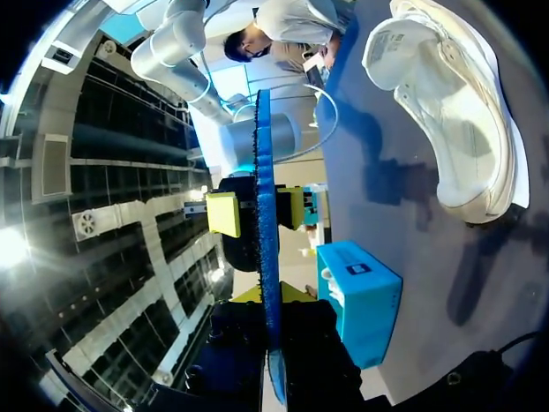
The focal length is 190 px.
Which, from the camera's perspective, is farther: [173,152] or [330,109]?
[173,152]

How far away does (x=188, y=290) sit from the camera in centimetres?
448.3

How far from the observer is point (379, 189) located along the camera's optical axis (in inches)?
15.84

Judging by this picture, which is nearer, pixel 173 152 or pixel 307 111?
pixel 307 111

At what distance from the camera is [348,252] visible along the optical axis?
543 millimetres

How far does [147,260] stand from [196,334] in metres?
2.780

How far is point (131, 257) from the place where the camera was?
9.759 ft

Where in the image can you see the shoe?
[453,118]

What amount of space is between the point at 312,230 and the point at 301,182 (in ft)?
2.328

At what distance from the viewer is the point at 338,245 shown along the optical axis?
0.627 metres

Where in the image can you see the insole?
[263, 216]

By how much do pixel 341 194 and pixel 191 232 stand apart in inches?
203.83

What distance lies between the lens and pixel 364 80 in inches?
13.38

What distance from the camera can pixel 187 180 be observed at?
512.4 cm

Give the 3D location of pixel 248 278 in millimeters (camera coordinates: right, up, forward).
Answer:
(-387, -1071, 2609)

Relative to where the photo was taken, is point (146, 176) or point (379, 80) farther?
point (146, 176)

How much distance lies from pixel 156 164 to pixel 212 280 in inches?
157.56

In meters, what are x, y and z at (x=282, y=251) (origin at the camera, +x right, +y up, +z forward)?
(0.122, -0.667, 2.661)

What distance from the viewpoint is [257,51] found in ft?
2.685
